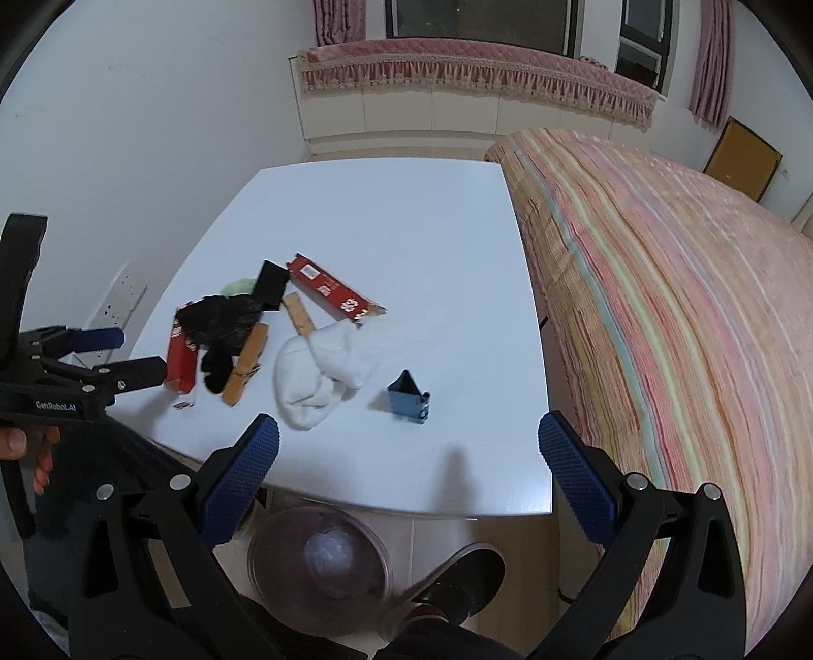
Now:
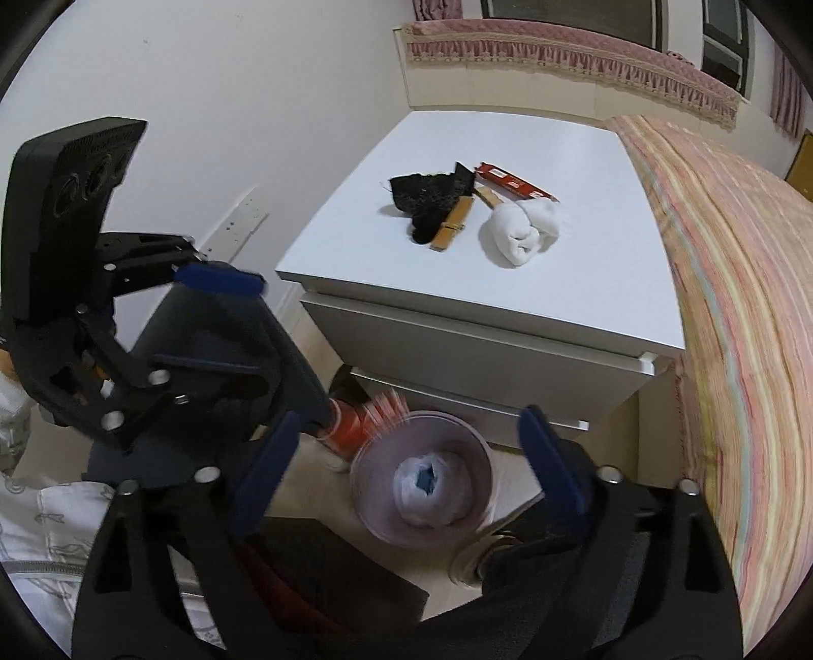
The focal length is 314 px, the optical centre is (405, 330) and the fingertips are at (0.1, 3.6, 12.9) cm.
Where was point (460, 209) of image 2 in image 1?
[252, 344]
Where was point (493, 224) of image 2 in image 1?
[277, 375]
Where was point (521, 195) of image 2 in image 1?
[333, 305]
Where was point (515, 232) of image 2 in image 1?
[292, 396]
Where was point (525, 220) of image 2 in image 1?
[310, 371]
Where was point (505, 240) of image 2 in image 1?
[283, 405]
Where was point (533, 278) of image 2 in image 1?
[329, 444]
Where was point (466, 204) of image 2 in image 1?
[259, 336]
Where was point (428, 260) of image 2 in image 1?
[218, 419]
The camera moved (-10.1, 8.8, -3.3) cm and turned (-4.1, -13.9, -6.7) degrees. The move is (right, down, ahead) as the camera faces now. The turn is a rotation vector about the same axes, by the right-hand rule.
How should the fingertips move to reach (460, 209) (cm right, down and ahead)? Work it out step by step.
Same point in image 1: (252, 344)
Lens distortion: too large to triangulate
Depth by eye ≈ 25.0 cm
Right of the camera ≈ 4.7 cm
Down from the camera ≈ -10.3 cm
Offset = (right, down, depth) − fingertips = (4.7, -10.3, 25.0) − (0.1, 3.6, 12.9) = (4.6, -13.9, 12.1) cm
Is that point where the fingertips would close? no
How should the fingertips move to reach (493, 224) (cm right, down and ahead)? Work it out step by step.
Same point in image 1: (277, 375)
Lens distortion: too large to triangulate
Depth by eye ≈ 22.0 cm
Right of the camera ≈ 6.6 cm
Down from the camera ≈ -8.0 cm
Offset = (right, down, depth) − fingertips = (6.6, -8.0, 22.0) − (0.1, 3.6, 12.9) = (6.5, -11.6, 9.1) cm
Is that point where the fingertips would close? no
